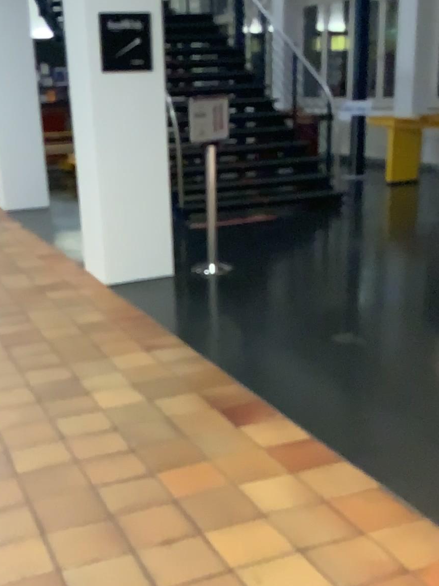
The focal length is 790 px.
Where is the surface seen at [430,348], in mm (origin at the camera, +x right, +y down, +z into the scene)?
(1181, 312, 4498)

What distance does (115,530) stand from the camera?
8.96 ft

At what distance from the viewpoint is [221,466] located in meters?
3.20

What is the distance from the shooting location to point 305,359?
173 inches

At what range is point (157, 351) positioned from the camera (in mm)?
4580

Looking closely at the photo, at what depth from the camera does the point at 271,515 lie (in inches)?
111

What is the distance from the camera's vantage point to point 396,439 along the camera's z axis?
134 inches

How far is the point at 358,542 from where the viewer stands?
2.62m

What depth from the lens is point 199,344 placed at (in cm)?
473

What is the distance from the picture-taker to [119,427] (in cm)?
359
